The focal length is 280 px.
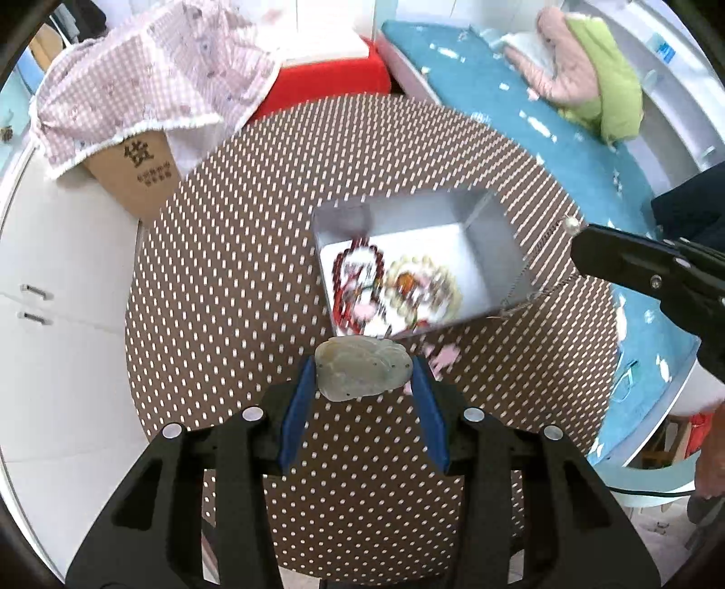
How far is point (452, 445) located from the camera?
0.217 feet

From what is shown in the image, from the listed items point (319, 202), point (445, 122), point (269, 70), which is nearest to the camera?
point (319, 202)

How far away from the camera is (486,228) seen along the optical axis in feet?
0.684

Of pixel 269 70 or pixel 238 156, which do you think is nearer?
pixel 238 156

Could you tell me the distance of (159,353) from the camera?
201 mm

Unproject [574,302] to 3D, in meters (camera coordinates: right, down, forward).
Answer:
(0.232, 0.012, 0.240)

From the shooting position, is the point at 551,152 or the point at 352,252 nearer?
the point at 352,252

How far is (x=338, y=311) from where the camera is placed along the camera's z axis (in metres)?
0.216

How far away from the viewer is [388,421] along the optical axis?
20.2 cm

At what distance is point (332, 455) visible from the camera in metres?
0.192

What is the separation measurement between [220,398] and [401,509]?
0.179m

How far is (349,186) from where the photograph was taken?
10.08 inches

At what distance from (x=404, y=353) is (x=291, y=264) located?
14.9 centimetres

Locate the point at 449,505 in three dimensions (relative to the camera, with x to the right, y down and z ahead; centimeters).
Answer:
(7.6, 18.8, 18.2)

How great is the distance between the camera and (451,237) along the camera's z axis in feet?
0.806

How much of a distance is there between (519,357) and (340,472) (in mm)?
185

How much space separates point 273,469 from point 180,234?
0.841 ft

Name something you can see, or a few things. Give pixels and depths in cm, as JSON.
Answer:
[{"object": "pale green carved pendant", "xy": [362, 374], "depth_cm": 11.2}, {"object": "dotted counter", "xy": [226, 272], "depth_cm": 22.6}, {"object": "open silver box", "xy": [493, 235], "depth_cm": 20.1}]
